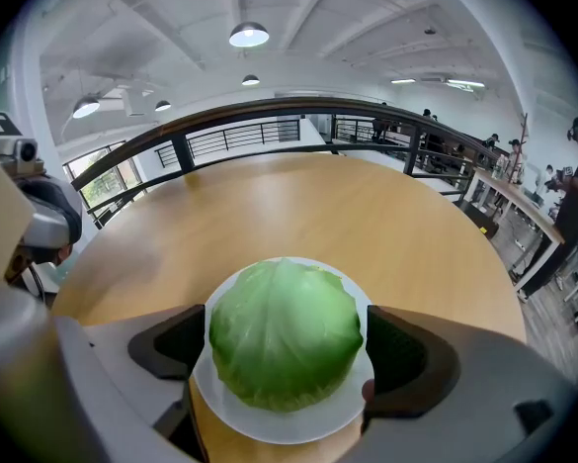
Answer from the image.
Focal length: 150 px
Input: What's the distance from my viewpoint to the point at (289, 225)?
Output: 8.7 inches
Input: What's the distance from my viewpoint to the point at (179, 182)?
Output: 18.1 inches
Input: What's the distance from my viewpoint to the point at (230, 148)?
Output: 216.5 inches
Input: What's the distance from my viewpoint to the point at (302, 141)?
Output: 227.0 inches
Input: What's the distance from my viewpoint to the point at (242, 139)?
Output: 209.2 inches
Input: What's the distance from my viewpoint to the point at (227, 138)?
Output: 199.9 inches
